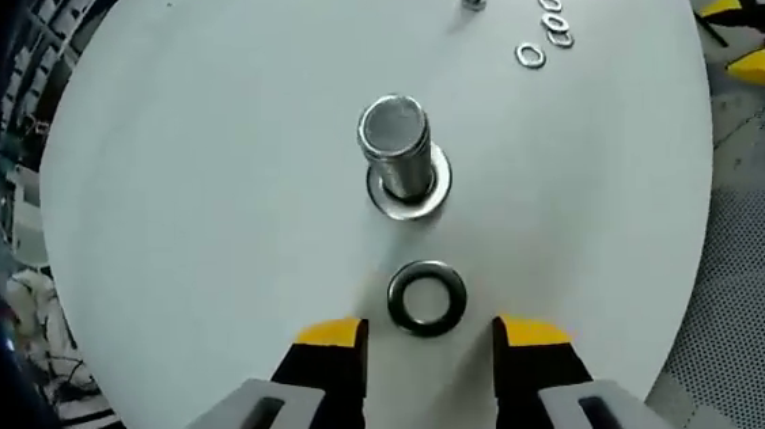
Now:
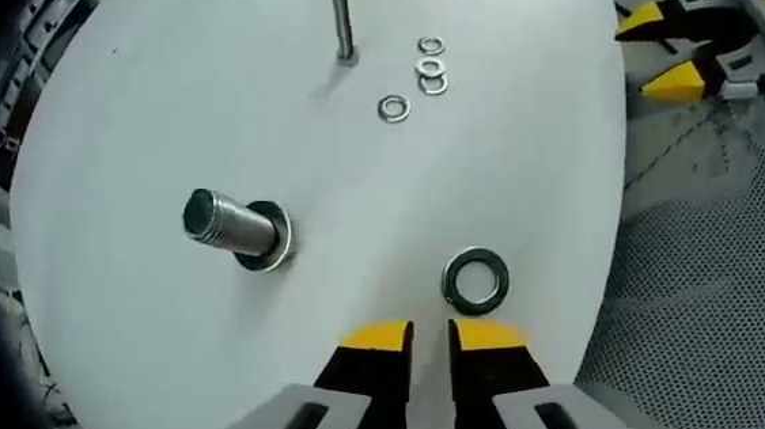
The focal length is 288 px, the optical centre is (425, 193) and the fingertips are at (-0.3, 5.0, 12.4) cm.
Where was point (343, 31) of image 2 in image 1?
out of view
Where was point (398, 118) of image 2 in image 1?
[536, 66]
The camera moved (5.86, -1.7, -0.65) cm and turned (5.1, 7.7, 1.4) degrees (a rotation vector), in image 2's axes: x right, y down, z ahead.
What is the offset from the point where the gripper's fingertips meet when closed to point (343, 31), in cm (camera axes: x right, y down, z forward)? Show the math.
Same point in image 1: out of view, so can't triangulate
Estimated depth: about 15.1 cm
Right of the camera: about -5.1 cm
Down from the camera: about -9.9 cm
From the fingertips = (right, down, depth) - fingertips = (-5.1, -9.9, 15.1) - (-0.3, 5.0, 12.4) = (-4.8, -14.9, 2.7) cm
Is that point where the fingertips would close? no
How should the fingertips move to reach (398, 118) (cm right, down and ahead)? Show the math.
Same point in image 1: (536, 66)
Lens distortion: too large to triangulate
Estimated depth: about 16.8 cm
Right of the camera = (x - centre x) * depth / focal length = (398 - 425) * 16.8 / 288 = -1.6 cm
Down from the camera = (y - centre y) * depth / focal length = (118 - 193) * 16.8 / 288 = -4.4 cm
From the fingertips = (right, down, depth) - fingertips = (-1.6, -4.4, 16.8) - (-0.3, 5.0, 12.4) = (-1.3, -9.4, 4.4) cm
Is that point where the fingertips would close? no
